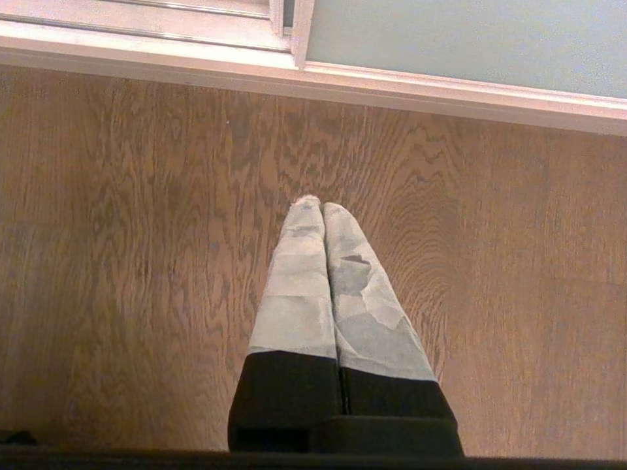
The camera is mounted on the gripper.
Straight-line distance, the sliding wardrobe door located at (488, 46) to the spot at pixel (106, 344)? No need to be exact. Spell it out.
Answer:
sixty-two centimetres
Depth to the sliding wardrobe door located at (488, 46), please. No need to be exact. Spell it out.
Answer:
forty-nine centimetres
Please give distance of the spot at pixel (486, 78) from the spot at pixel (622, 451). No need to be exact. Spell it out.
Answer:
fifty-eight centimetres
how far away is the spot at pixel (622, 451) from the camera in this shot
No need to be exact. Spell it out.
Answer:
sixty-five centimetres
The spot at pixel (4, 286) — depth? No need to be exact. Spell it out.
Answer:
fifty-five centimetres
